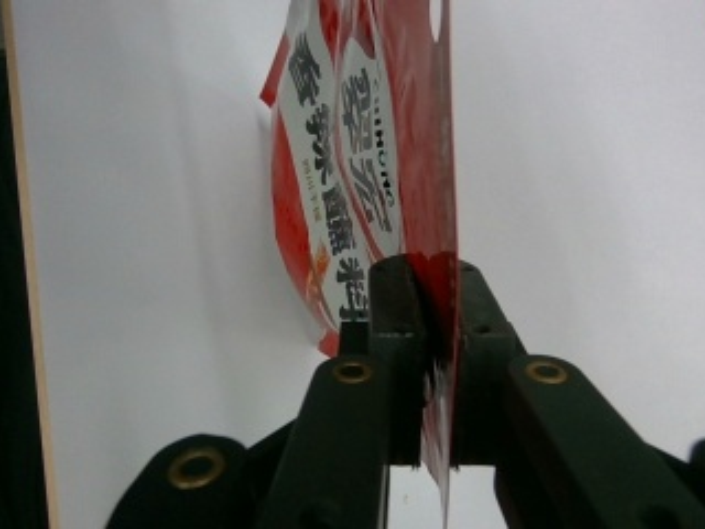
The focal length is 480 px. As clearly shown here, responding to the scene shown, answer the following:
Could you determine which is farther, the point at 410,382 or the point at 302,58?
the point at 302,58

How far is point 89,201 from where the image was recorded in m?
0.262

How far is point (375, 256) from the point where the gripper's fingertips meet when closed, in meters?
0.028

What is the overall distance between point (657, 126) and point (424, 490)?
0.301m

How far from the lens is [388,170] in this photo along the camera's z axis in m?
0.107

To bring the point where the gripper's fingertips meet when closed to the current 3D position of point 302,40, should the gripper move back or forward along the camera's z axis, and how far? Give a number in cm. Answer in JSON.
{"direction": "forward", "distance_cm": 6.0}

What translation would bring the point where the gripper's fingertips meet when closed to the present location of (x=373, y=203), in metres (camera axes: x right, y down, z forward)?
(-0.009, -0.025, 0.016)

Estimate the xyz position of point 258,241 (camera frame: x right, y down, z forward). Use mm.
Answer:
(-52, -13, 273)

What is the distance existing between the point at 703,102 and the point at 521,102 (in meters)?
0.155

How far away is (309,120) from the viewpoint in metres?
0.179

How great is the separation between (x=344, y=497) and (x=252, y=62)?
11.51 inches

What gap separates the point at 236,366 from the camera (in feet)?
0.838

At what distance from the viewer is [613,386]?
28.9cm

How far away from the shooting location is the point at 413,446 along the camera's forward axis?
0.270ft

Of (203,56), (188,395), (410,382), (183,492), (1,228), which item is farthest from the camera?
(1,228)

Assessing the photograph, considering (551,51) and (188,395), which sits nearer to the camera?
(188,395)

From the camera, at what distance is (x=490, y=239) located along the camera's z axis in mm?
296

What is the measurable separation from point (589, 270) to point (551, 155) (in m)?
0.081

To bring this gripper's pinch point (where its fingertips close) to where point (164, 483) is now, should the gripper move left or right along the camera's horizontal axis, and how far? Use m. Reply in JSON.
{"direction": "left", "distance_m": 0.037}

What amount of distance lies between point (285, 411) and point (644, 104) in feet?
1.077

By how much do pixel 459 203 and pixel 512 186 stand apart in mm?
40

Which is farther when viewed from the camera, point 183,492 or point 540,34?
point 540,34

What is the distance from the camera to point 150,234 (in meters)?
0.264

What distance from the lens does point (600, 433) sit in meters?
0.057

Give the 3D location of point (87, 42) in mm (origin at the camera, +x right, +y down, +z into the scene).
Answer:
(-152, -127, 280)

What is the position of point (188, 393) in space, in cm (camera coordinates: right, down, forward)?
(-8.4, 6.6, 24.9)

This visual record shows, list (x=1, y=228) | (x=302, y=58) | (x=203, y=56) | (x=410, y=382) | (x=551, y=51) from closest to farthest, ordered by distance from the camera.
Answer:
(x=410, y=382) < (x=302, y=58) < (x=203, y=56) < (x=1, y=228) < (x=551, y=51)
